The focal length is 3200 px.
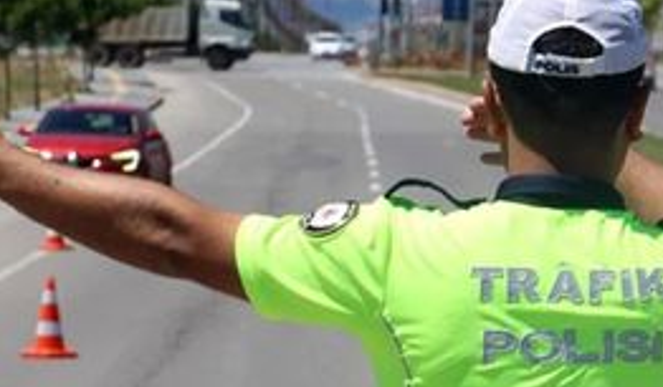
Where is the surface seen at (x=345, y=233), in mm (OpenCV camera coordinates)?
(17, 51, 3992)

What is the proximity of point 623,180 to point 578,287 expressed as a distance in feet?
2.40

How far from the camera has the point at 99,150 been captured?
1657 inches

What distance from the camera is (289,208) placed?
45359mm

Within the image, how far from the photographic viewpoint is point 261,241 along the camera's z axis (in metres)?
4.04

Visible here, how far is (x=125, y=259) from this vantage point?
4070mm

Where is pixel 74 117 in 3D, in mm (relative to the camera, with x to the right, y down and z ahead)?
(-3585, -1060, 44636)

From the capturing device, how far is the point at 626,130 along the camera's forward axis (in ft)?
13.5

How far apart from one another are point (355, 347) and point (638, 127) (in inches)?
685

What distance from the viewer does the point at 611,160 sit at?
13.3ft

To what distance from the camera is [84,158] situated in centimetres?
4140

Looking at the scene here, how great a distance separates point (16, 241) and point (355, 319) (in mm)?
30693

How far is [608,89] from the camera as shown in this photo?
4013 mm

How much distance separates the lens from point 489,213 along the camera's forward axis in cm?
398

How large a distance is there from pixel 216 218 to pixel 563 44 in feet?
1.63

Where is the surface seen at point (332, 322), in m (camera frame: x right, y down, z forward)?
(0.00, 0.16, 4.04)

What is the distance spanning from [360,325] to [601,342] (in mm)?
317
